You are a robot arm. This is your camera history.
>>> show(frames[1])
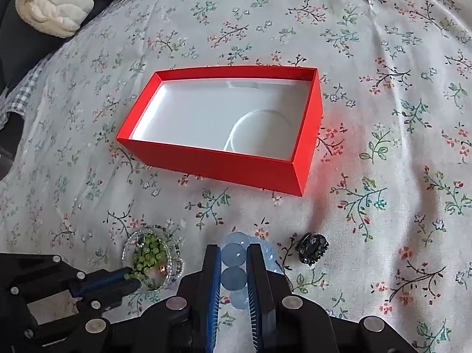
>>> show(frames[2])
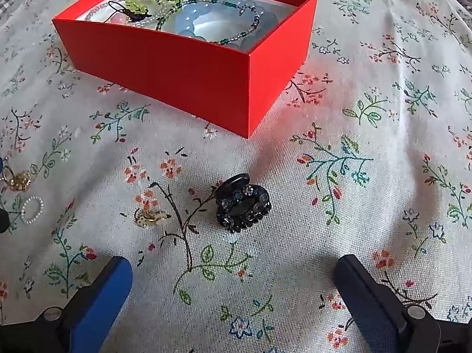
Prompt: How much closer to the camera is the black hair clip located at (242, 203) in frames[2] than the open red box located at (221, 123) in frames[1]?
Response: 120mm.

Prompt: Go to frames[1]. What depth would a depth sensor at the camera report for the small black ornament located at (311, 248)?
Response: 176mm.

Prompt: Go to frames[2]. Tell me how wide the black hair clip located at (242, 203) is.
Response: 23mm.

